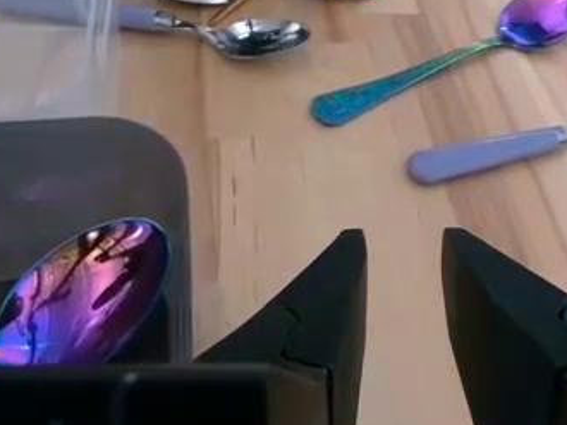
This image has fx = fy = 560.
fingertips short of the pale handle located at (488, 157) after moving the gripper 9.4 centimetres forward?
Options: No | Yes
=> Yes
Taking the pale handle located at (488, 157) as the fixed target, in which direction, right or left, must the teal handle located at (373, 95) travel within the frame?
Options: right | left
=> right
